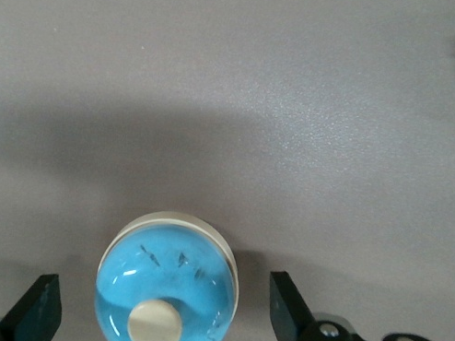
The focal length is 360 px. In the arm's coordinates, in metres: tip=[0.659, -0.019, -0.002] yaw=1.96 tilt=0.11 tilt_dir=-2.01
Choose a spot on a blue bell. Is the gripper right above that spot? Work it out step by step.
Blue bell: at (166, 299)
Spot straight below the gripper: (164, 279)
Error right in the image ≈ 0.005 m
Error up in the image ≈ 0.004 m
Image right, in the arm's axes = (cos(yaw), sin(yaw)) = (cos(1.96), sin(1.96)) = (-0.379, 0.925)
Image up, in the arm's axes = (-sin(yaw), cos(yaw)) = (-0.925, -0.379)
Move = error right × image right + error up × image up = 0.005 × (-0.379, 0.925) + 0.004 × (-0.925, -0.379) = (-0.006, 0.003) m
Goal = tip + move = (0.659, -0.019) + (-0.006, 0.003) = (0.653, -0.016) m
Length of the move = √((-0.006)² + 0.003²) = 0.007 m
Lined up (within 0.02 m)? 0.007 < 0.02, so yes
